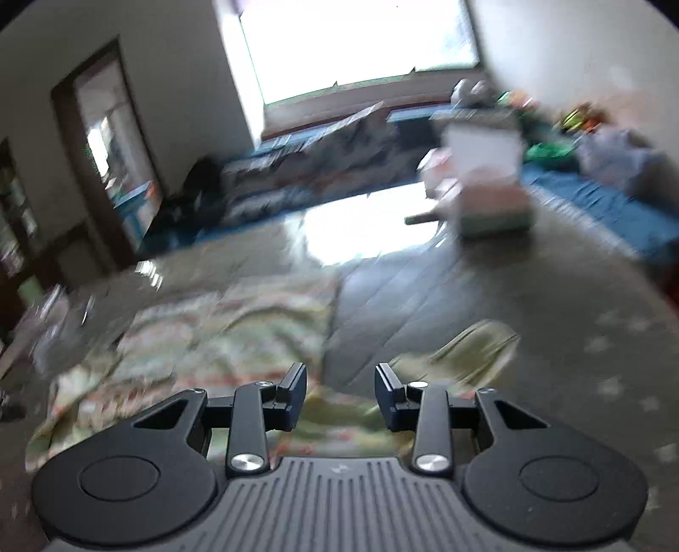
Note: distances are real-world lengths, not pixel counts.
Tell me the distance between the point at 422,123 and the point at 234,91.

Just about 1.264 m.

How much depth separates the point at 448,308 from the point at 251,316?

The point at 251,316 is farther by 0.062 m.

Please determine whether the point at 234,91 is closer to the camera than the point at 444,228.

No

